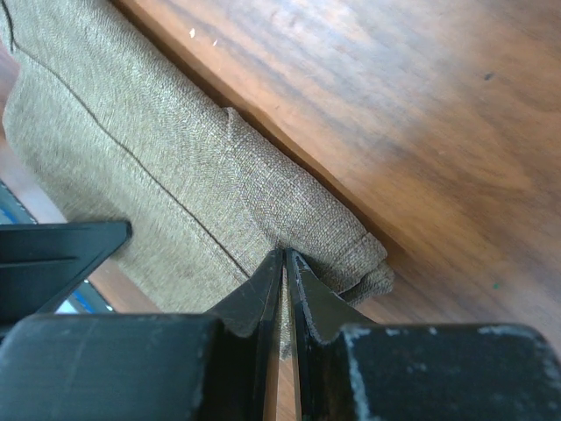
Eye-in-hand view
The z-distance from the camera to the spot at pixel (398,82) is 3.8 in.
Looking at the spot at pixel (216,14) and the spot at pixel (498,163), the camera sits closer to the spot at pixel (498,163).
The distance from the camera to the spot at pixel (235,76) exceeds that to the spot at pixel (425,43) by 1.6 in.
The camera depth at the spot at pixel (388,164) is 4.3 in.
Measured in 3D, the distance from the spot at pixel (235,76) to the spot at pixel (498,163) is 3.7 in.
The camera depth at the spot at pixel (376,125) is 4.2 in.
